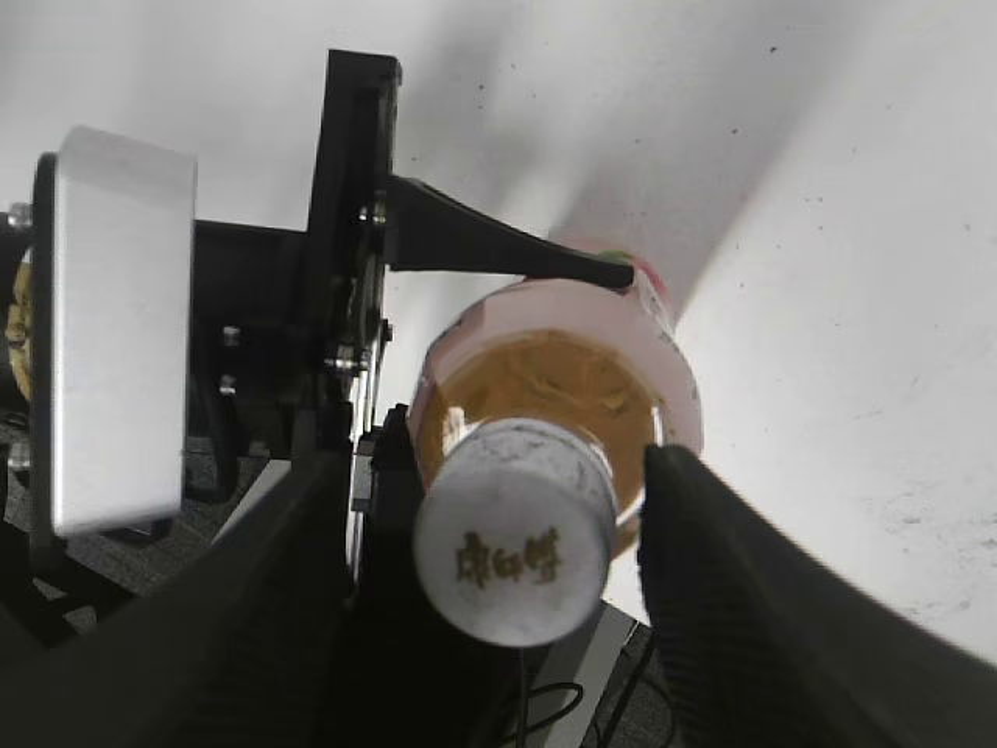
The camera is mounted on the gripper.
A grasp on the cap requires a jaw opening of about 1 in.
